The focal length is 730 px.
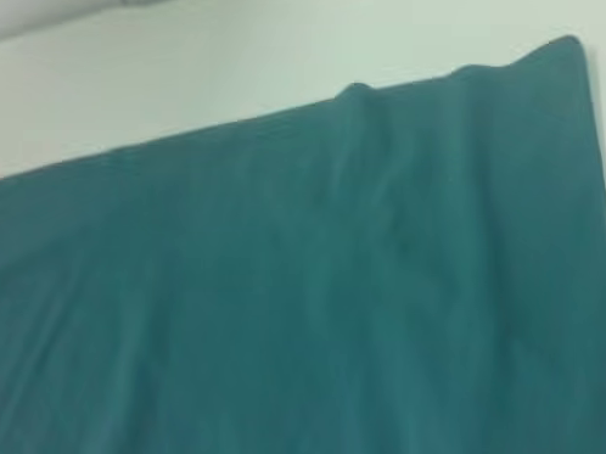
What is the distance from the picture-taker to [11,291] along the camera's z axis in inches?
20.68

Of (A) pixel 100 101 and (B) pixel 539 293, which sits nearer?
(B) pixel 539 293

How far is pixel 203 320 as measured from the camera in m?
0.433

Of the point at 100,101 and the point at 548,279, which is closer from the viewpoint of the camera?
the point at 548,279

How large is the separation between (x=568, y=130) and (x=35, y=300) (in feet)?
1.191

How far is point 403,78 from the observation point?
0.566 metres

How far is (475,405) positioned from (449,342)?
3.9cm

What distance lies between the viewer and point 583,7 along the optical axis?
55.0 cm

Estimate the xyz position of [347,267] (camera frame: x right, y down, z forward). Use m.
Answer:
(0.025, 0.023, 0.421)

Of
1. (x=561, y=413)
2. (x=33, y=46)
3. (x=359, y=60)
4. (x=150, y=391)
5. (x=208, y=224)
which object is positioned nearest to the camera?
(x=561, y=413)

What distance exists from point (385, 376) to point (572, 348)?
0.288ft

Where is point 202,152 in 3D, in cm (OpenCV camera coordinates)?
(-7.9, -5.8, 58.6)

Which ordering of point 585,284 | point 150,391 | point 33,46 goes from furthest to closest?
point 33,46 > point 150,391 > point 585,284

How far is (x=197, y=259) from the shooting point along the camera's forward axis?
0.478m

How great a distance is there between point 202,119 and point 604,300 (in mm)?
385

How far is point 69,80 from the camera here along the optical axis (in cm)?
79.7

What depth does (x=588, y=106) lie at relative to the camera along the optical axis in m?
0.458

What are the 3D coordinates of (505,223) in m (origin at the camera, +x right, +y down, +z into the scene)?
(0.112, -0.002, 0.402)

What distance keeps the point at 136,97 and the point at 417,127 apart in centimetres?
31.3

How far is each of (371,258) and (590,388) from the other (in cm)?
14.7

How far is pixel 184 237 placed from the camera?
19.76 inches

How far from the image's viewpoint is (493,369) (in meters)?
0.334

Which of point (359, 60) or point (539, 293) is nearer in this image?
point (539, 293)
